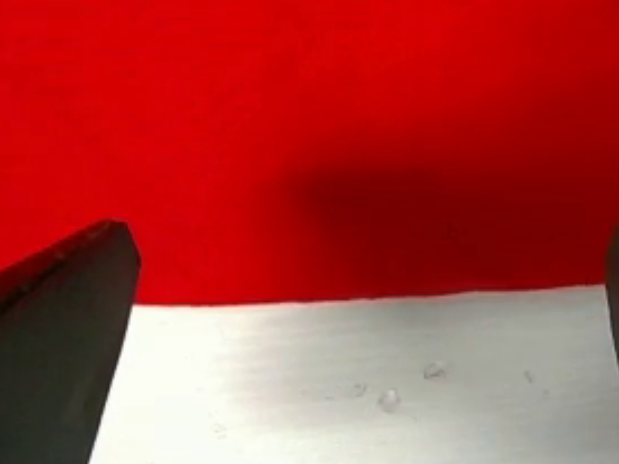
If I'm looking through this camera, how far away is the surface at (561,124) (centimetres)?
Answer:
Looks like 17.2 cm.
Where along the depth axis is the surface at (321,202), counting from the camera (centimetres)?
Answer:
Maybe 20.0 cm.
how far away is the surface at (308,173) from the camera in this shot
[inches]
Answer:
The surface at (308,173) sits about 7.8 in away.
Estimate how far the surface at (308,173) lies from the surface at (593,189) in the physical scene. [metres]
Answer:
About 0.063 m apart.
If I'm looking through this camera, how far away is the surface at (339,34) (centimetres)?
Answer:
It's 18.1 cm away.
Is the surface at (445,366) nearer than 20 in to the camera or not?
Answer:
Yes.
